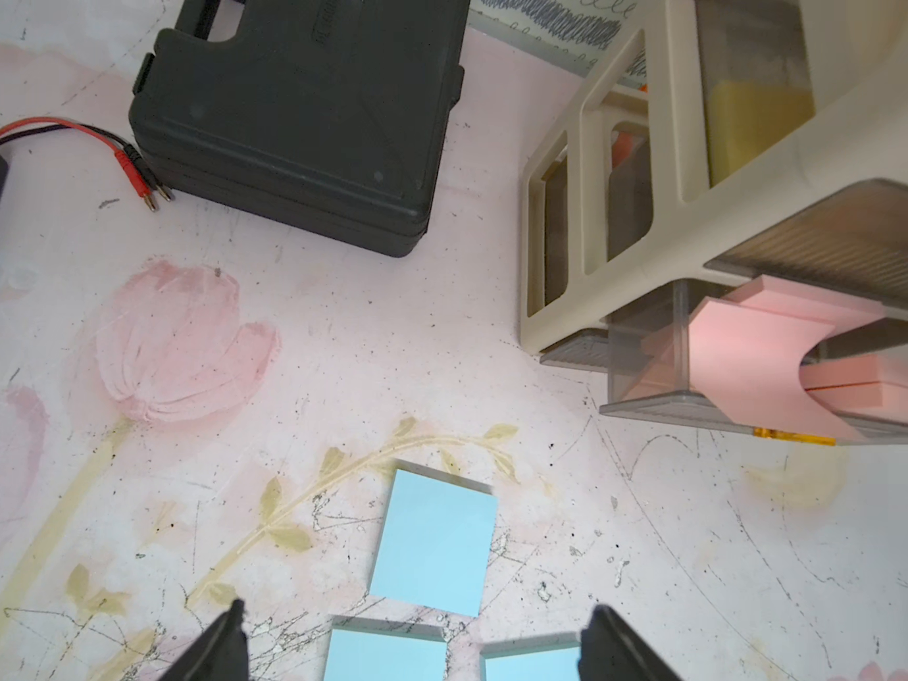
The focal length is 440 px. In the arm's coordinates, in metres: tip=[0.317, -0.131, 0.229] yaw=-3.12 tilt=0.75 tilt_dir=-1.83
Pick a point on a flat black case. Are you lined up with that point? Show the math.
Flat black case: pixel (299, 116)
Where the gripper would land if lowered vertically: (336, 544)
Error right in the picture ≈ -0.039 m
Error up in the picture ≈ 0.243 m
Picture right, in the arm's axes = (cos(yaw), sin(yaw)) = (cos(-3.12), sin(-3.12)) = (-1.000, -0.022)
Picture up, in the arm's axes = (-sin(yaw), cos(yaw)) = (0.022, -1.000)
Move = error right * picture right + error up * picture up = -0.039 * (-1.000, -0.022) + 0.243 * (0.022, -1.000) = (0.044, -0.242) m
New position = tip + move = (0.317, -0.131) + (0.044, -0.242) = (0.361, -0.373) m
Distance to move = sqrt(0.044^2 + (-0.242)^2) = 0.246 m
Lined up (within 0.02 m)? 0.246 >= 0.02, so no
